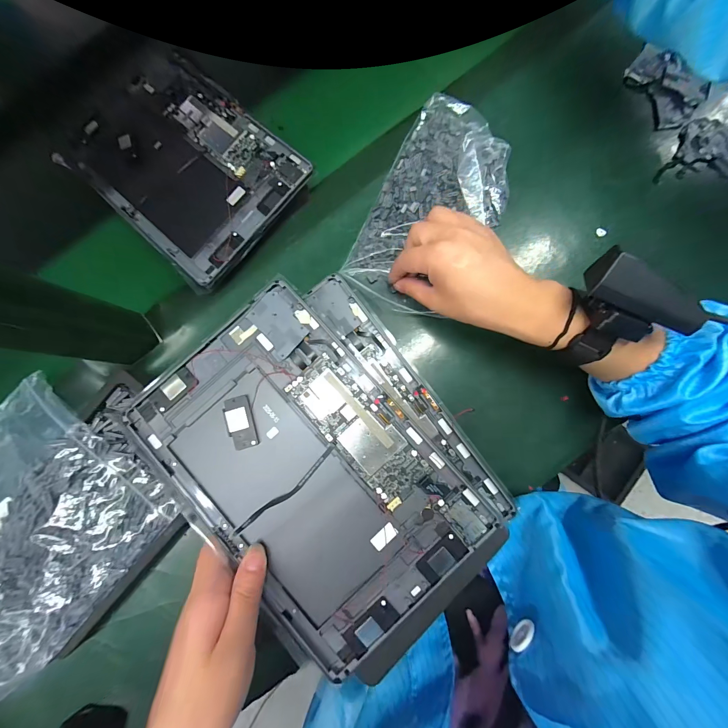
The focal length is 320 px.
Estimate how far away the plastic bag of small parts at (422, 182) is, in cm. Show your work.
Opposite edges: (482, 115), (385, 303)
Real size ≈ 21.8 cm
Size in the image = √((482 − 385)² + (303 − 115)²) = 212 px
Distance from the camera = focal length × real size / size in the image = 320 × 21.8 / 212 = 32.9 cm
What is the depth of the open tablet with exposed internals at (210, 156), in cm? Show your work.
Opposite edges: (112, 98), (259, 240)
Real size ≈ 22.0 cm
Size in the image = √((259 − 112)² + (240 − 98)²) = 204 px
Distance from the camera = focal length × real size / size in the image = 320 × 22.0 / 204 = 34.5 cm
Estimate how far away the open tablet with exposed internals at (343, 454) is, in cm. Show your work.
Opposite edges: (213, 334), (435, 619)
Real size ≈ 27.8 cm
Size in the image = √((435 − 213)² + (619 − 334)²) = 361 px
Distance from the camera = focal length × real size / size in the image = 320 × 27.8 / 361 = 24.6 cm
